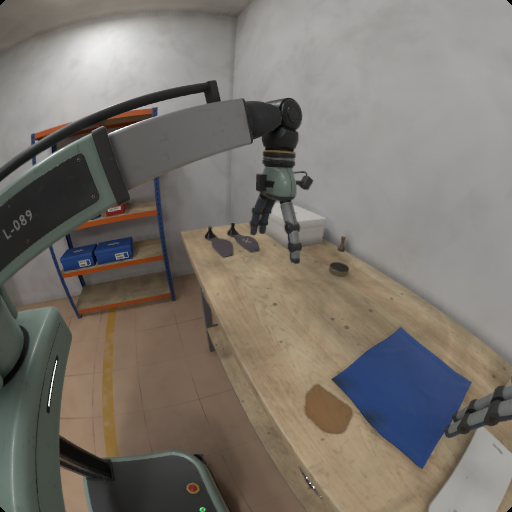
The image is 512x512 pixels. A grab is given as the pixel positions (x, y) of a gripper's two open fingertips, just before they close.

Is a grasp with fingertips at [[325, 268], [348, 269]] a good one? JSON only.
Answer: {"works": true}

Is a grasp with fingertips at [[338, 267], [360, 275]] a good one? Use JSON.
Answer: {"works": false, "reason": "finger_hits_object"}

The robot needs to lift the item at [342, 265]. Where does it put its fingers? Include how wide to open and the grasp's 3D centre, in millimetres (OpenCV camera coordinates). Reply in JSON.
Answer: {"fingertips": [[326, 268], [350, 273]], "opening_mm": 90, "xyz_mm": [291, 53, 724]}

